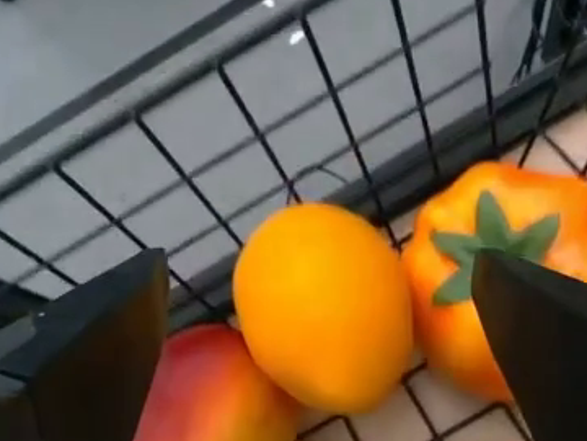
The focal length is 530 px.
Question: Which way must the red-yellow fruit located at (214,405) move to reach the orange citrus, left or right?
Answer: Right.

Question: Is the measured width of the orange citrus above 80 mm? Write 1 for yes and 0 for no.
Answer: 0

Question: If the red-yellow fruit located at (214,405) were slid to the orange citrus, which way would it move in the image, down or up?
Answer: Up.

